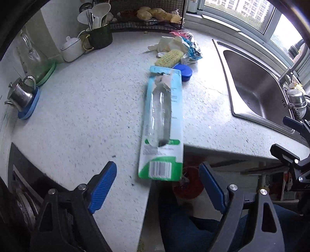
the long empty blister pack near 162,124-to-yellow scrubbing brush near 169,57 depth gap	4.6 cm
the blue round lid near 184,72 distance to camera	24.0 cm
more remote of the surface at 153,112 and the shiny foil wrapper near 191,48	the shiny foil wrapper near 191,48
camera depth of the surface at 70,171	17.7 cm
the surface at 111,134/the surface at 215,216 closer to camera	the surface at 111,134
